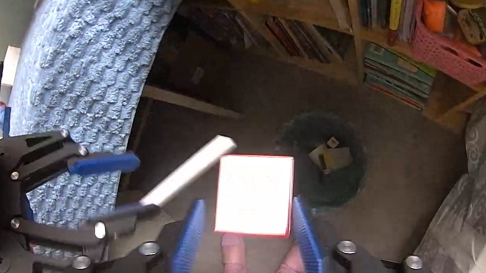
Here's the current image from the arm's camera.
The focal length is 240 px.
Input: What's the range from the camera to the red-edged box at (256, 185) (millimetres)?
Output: 98
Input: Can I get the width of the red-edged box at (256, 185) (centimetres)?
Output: 3
